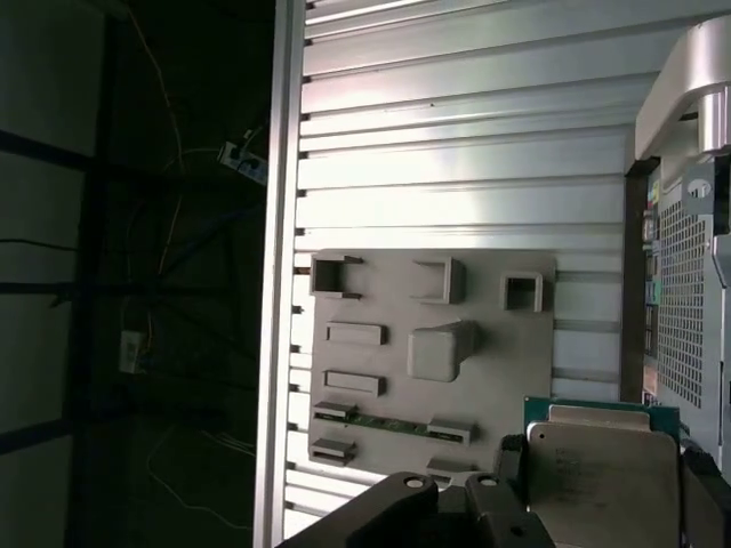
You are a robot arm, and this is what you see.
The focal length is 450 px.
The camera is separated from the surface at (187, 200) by 1.45 m.
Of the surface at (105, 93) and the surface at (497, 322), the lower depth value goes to the surface at (497, 322).
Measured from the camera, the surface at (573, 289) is 0.33 m away.
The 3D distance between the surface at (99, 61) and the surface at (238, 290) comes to 0.98 m.
